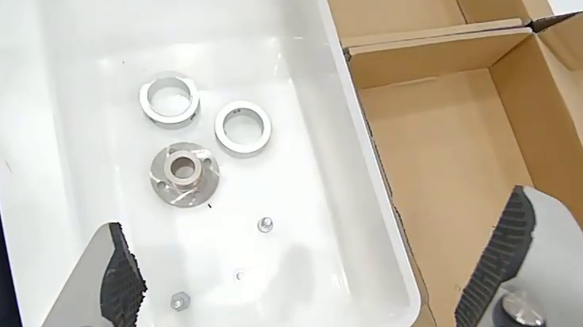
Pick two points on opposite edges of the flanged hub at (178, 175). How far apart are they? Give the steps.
Actual span ≈ 5.5 cm
Opposite edges: (150, 175), (219, 175)
Span in pixels = 219 − 150 = 69 px
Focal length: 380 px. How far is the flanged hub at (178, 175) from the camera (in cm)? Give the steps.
Depth = focal length × actual span ÷ span in pixels = 380 × 5.5 ÷ 69 = 30.3 cm
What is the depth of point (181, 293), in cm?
31.2
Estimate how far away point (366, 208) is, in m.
0.301
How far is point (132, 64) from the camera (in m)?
0.342
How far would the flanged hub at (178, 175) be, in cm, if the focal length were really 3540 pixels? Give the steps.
Depth = focal length × actual span ÷ span in pixels = 3540 × 5.5 ÷ 69 = 282.2 cm
